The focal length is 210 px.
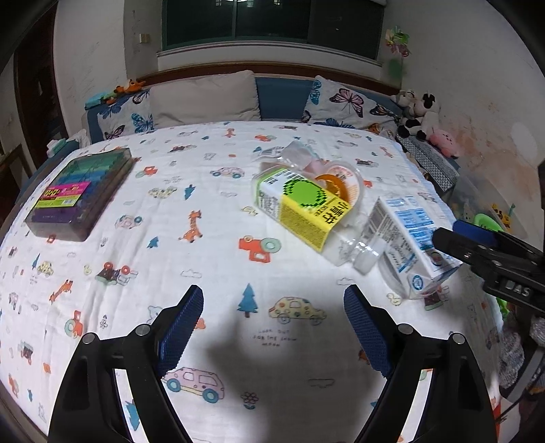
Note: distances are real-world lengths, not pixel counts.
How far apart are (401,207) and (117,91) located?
5.292ft

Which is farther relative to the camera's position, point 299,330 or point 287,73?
point 287,73

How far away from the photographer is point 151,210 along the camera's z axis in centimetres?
25.9

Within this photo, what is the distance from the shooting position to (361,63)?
4.386 ft

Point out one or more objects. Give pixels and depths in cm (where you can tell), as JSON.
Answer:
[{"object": "colourful label", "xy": [78, 194]}, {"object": "orange lid", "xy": [337, 180], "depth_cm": 23.7}, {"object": "patterned bedsheet", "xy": [170, 238], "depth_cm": 22.7}]

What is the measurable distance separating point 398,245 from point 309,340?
12.3cm

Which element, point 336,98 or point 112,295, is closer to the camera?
point 112,295

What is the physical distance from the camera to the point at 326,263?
0.705 feet

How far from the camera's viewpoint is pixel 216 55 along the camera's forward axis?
1.263 meters

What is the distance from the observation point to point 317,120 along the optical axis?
3.331ft

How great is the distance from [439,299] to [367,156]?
32.8 cm

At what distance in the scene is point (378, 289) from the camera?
7.69 inches

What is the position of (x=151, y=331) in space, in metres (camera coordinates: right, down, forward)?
(-0.048, 0.040, 0.067)

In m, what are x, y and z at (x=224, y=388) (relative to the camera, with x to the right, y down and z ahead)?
(-0.037, 0.124, 0.129)

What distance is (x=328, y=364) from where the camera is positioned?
0.147 metres

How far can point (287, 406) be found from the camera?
122 millimetres

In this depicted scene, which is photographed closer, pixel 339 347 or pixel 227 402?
pixel 227 402

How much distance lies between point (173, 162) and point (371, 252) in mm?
350
